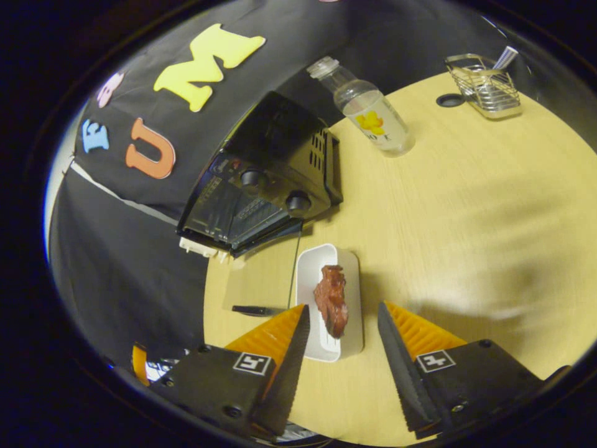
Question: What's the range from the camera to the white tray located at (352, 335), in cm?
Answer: 17.6 centimeters

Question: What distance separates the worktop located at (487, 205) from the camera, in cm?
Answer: 13.8 centimeters

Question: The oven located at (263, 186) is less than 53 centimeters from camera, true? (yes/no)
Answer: Yes

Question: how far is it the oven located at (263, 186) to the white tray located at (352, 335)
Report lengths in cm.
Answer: 21.3 centimeters

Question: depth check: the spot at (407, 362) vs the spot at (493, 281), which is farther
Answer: The spot at (493, 281)

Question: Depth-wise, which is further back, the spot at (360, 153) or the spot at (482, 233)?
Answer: The spot at (360, 153)

